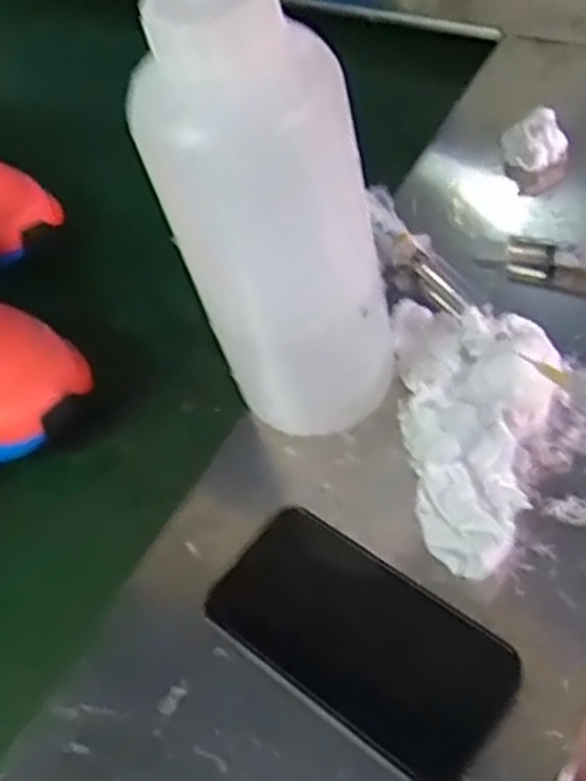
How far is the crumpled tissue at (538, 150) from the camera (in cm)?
63.0
